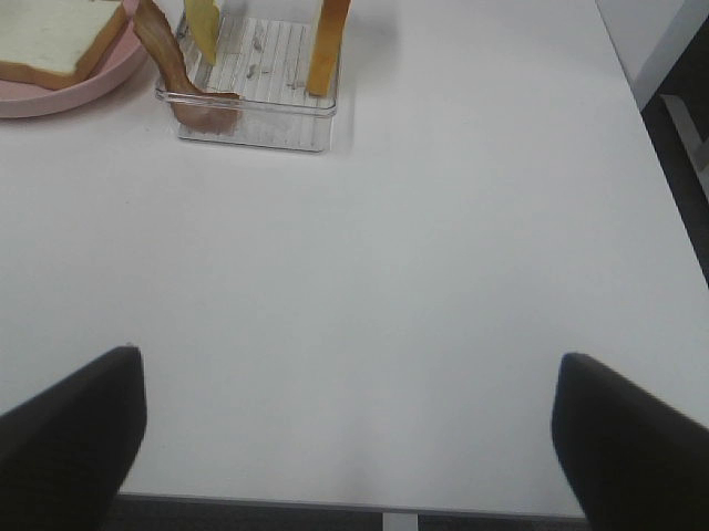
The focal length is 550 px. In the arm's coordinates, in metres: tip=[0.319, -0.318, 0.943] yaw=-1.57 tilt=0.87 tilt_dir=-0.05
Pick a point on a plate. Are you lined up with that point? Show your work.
Plate: at (23, 100)
Spot straight below the gripper: (325, 489)
Offset right in the picture ~ -0.226 m
Offset up in the picture ~ 0.263 m
Picture right, in the arm's axes = (cos(yaw), sin(yaw)) = (cos(-1.57), sin(-1.57)) = (0.001, -1.000)
Picture up, in the arm's axes = (-sin(yaw), cos(yaw)) = (1.000, 0.001)
Move = offset right * picture right + offset up * picture up = -0.226 * (0.001, -1.000) + 0.263 * (1.000, 0.001) = (0.263, 0.226) m
New position = tip + move = (0.319, -0.318) + (0.263, 0.226) = (0.582, -0.092) m
Distance to move = sqrt(0.263**2 + 0.226**2) = 0.347 m
Lined up (within 0.02 m)? 0.347 >= 0.02, so no
